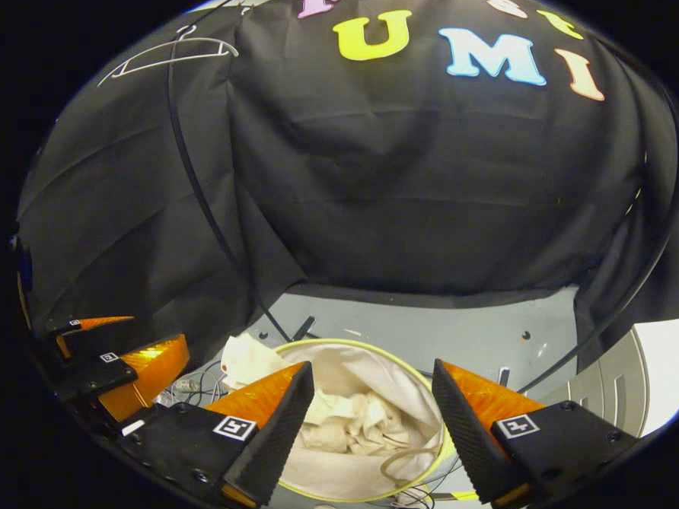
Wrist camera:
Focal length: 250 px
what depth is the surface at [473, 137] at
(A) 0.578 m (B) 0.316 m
(A)
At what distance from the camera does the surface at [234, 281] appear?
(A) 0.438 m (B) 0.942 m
(B)
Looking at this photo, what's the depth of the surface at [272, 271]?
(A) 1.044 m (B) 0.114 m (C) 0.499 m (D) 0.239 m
(A)
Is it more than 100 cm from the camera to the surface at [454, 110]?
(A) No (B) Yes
(A)
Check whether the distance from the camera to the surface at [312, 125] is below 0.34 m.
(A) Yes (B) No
(B)
